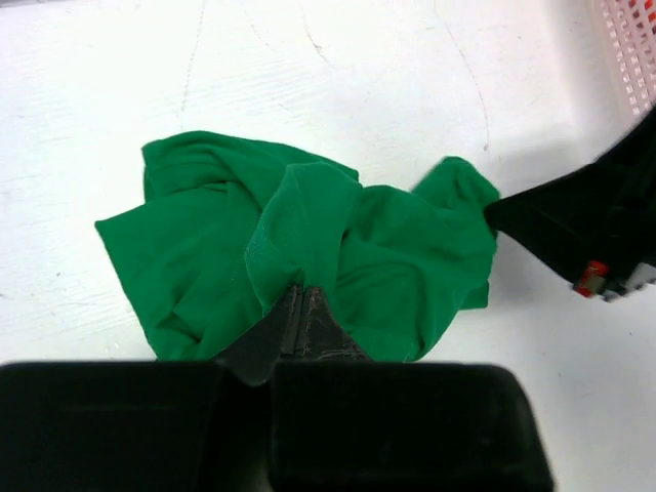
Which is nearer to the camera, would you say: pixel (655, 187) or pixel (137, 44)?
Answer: pixel (655, 187)
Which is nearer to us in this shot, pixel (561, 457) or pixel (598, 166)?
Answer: pixel (598, 166)
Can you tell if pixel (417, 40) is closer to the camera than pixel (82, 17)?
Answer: no
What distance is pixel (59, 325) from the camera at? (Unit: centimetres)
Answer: 27.2 cm
